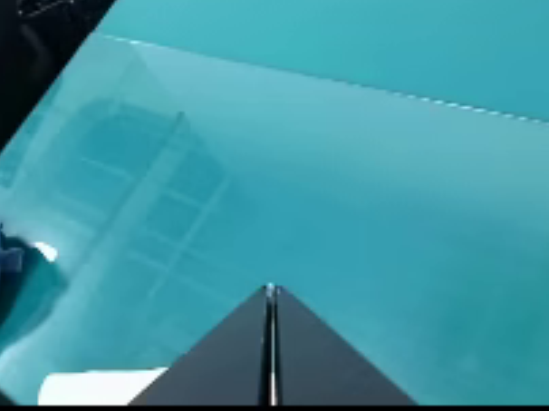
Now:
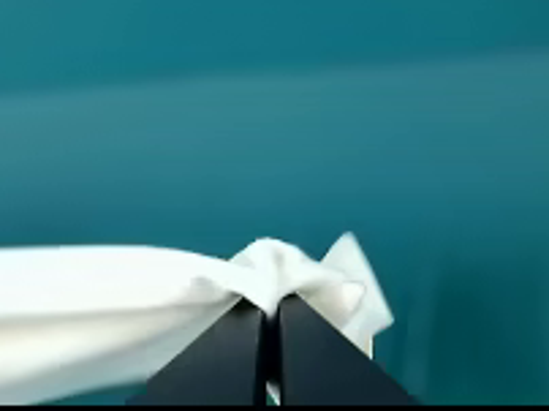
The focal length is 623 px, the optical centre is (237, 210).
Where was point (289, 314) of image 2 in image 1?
on the gripper
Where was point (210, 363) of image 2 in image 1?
on the gripper
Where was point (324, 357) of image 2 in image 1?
on the gripper
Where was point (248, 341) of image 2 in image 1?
on the gripper
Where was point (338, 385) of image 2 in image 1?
on the gripper
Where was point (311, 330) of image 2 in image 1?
on the gripper
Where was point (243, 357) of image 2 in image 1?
on the gripper
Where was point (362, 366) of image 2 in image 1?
on the gripper
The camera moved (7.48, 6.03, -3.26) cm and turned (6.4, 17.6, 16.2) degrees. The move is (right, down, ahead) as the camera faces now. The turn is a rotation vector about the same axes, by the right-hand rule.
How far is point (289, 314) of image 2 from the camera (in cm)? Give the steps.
Match in image 1: it moves with the camera, so can't triangulate
Estimated depth ≈ 14.8 cm
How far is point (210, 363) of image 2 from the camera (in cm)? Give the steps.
Match in image 1: it moves with the camera, so can't triangulate
Estimated depth ≈ 12.0 cm
